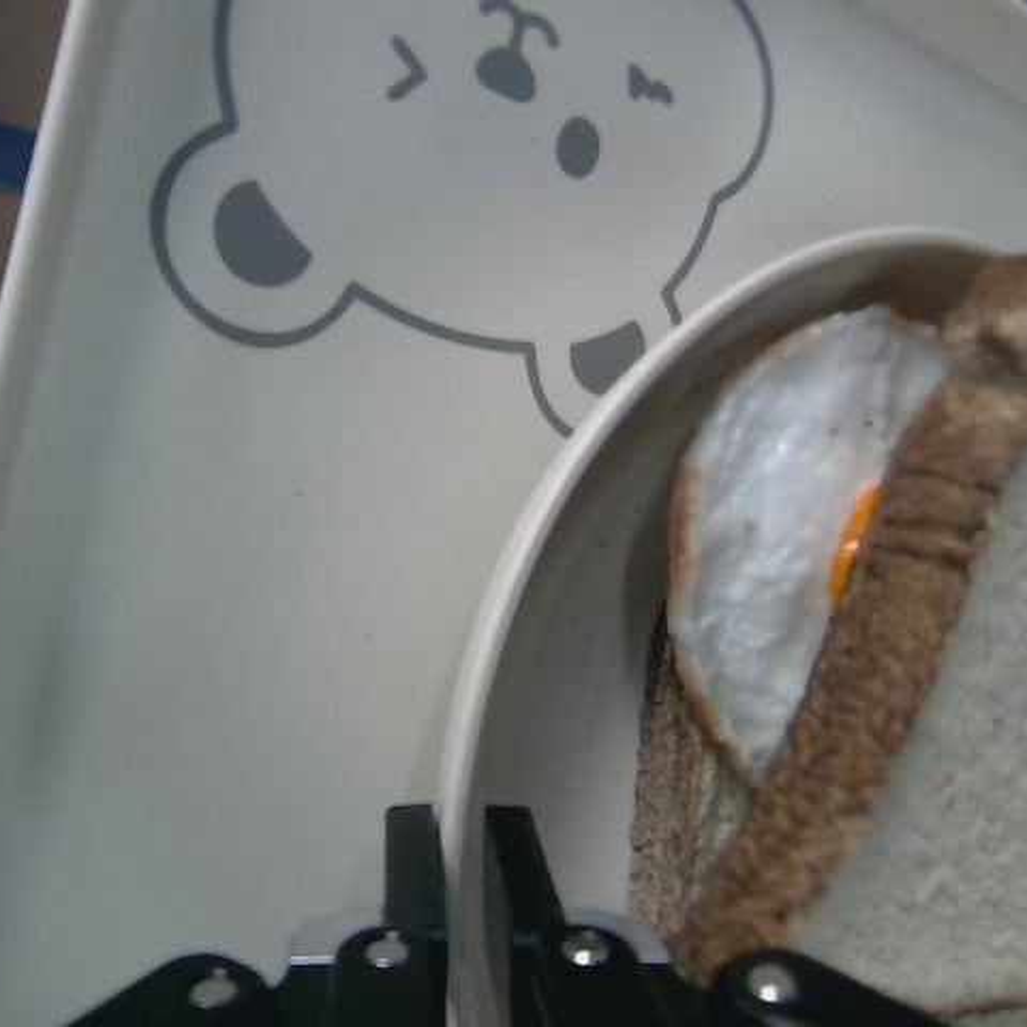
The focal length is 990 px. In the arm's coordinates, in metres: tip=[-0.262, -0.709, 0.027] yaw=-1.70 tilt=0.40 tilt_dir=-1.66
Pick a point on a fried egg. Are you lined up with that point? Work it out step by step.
Fried egg: at (782, 516)
Going straight down, the gripper lands at: (396, 815)
Gap right in the picture ≈ 0.046 m
Gap up in the picture ≈ 0.057 m
Picture right, in the arm's axes = (cos(yaw), sin(yaw)) = (cos(-1.70), sin(-1.70)) = (-0.129, -0.992)
Picture up, in the arm's axes = (-sin(yaw), cos(yaw)) = (0.992, -0.129)
Move = gap right × picture right + gap up × picture up = 0.046 × (-0.129, -0.992) + 0.057 × (0.992, -0.129) = (0.051, -0.053) m
New position = tip + move = (-0.262, -0.709) + (0.051, -0.053) = (-0.211, -0.762) m
Distance to move = √(0.051² + (-0.053)²) = 0.074 m
Lined up (within 0.02 m)? 0.074 ≥ 0.02, so no
